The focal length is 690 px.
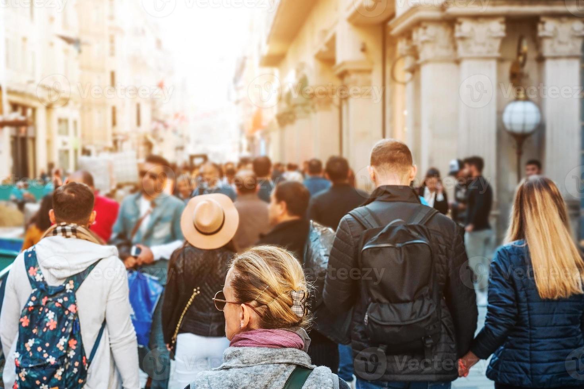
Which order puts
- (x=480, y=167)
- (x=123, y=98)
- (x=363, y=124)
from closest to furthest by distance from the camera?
(x=480, y=167), (x=363, y=124), (x=123, y=98)

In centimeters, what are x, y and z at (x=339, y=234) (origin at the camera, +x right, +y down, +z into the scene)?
(25, 21, 366)

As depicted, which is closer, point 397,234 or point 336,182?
point 397,234

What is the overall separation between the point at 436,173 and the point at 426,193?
0.28 meters

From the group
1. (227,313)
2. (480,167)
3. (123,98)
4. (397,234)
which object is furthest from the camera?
(123,98)

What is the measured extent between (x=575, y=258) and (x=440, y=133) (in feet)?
24.1

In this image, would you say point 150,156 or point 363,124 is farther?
point 363,124

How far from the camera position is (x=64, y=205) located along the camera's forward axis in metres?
3.82

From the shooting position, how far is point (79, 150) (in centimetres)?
4659

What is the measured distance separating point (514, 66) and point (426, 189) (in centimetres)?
353

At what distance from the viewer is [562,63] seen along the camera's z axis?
10.7 m

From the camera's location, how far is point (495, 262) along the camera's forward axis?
3.74 metres

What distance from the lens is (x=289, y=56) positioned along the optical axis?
35.4m

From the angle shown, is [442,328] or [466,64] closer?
[442,328]

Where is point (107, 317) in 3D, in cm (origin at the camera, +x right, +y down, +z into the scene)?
(-100, 67, 373)

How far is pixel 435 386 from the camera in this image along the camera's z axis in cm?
351

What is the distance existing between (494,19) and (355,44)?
674cm

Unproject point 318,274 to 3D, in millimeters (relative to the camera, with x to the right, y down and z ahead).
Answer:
(166, 513, 4406)

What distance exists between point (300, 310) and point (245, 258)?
0.77 ft

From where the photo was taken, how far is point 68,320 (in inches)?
140

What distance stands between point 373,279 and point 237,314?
136cm

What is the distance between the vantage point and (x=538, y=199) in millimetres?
3738

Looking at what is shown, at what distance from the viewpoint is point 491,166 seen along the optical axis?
1062 cm
